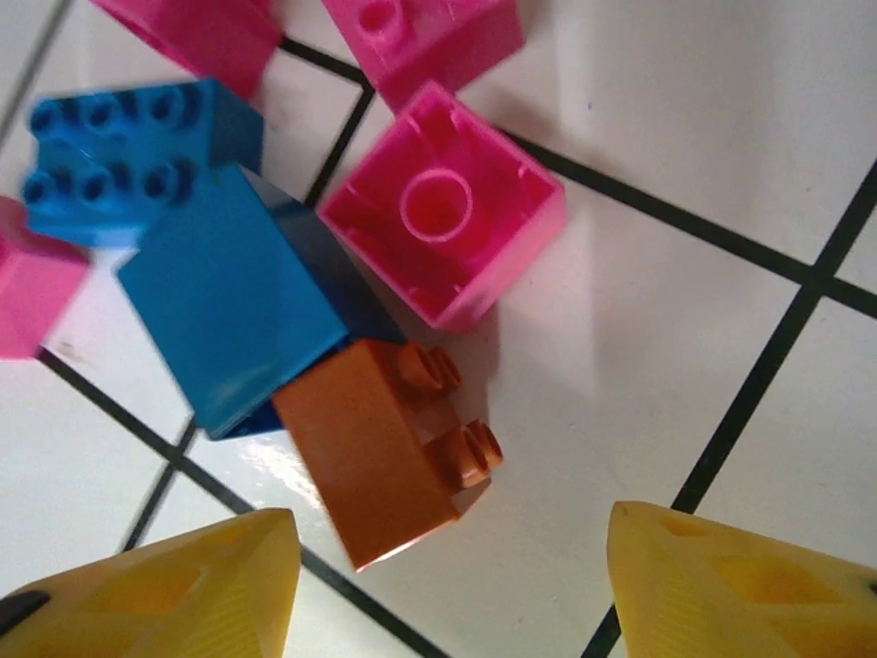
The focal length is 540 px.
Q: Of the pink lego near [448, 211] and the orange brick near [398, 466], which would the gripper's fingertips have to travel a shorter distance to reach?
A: orange brick
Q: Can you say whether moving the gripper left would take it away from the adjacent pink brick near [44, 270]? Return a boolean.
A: false
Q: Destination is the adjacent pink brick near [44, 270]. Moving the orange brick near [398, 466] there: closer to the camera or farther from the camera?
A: farther
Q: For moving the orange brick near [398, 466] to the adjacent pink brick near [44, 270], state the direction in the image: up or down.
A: up
